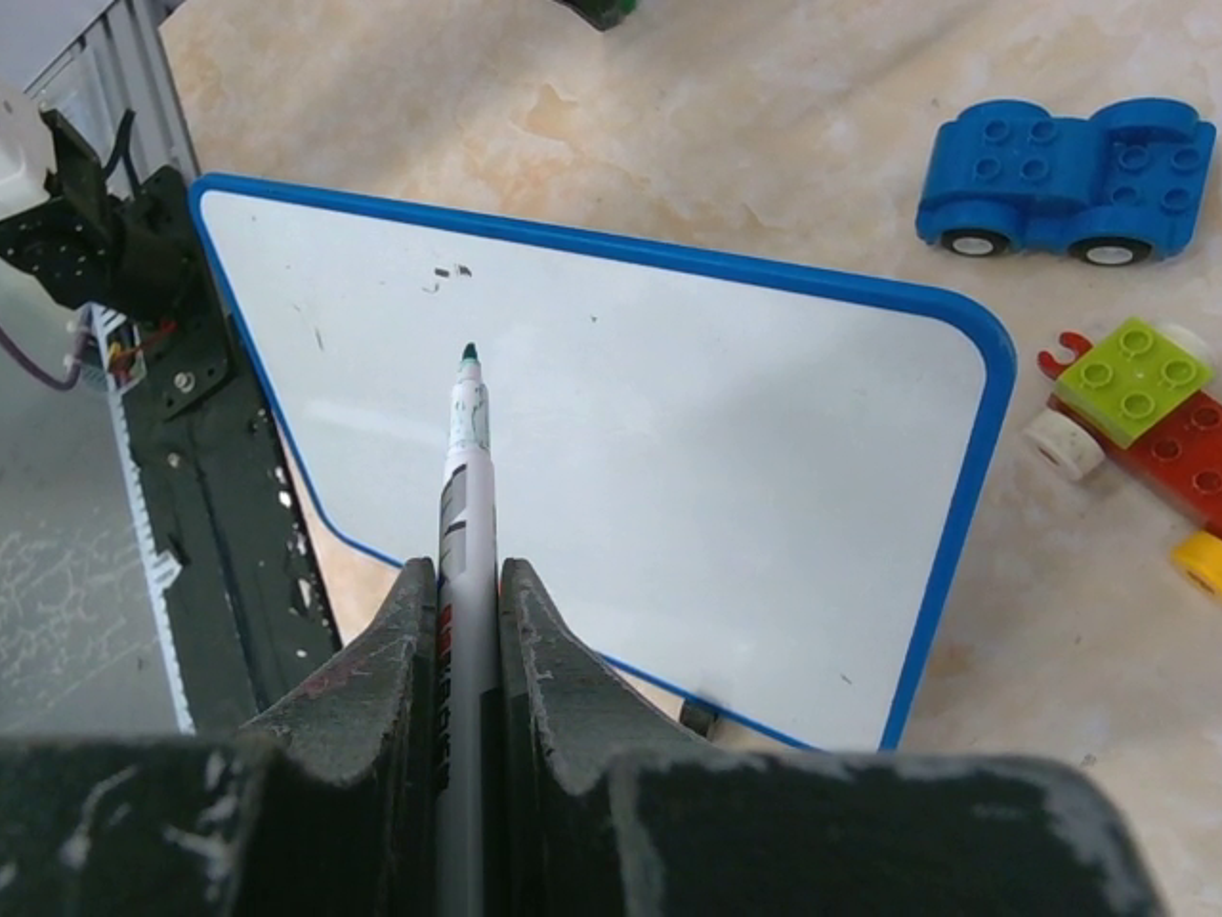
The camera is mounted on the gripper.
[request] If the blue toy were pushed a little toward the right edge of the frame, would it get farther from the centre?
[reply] yes
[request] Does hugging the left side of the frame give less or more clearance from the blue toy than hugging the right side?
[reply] more
